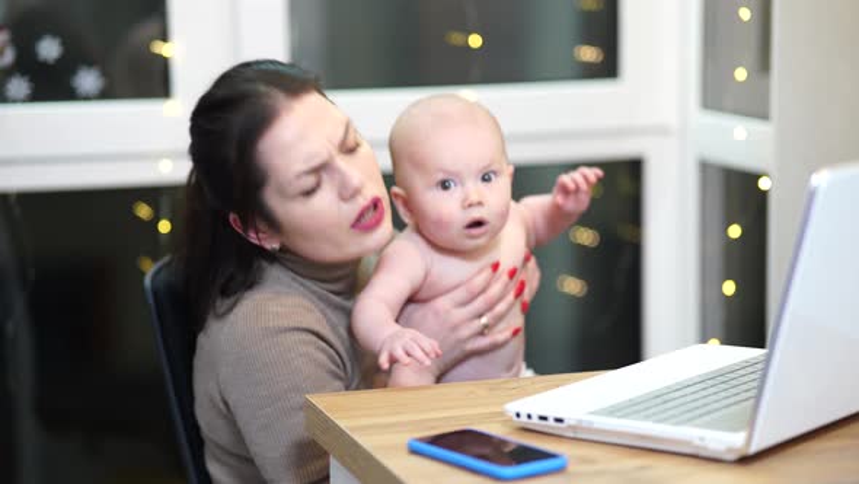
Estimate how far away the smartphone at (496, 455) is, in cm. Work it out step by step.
Edge pixels: (407, 442), (567, 464)
Actual size parallel to the image plane ≈ 10.7 cm
Apparent size = √((567 − 407)² + (464 − 442)²) = 162 px
Focal length ≈ 1850 px
Depth = focal length × actual size ÷ apparent size = 1850 × 10.7 ÷ 162 = 122.2 cm
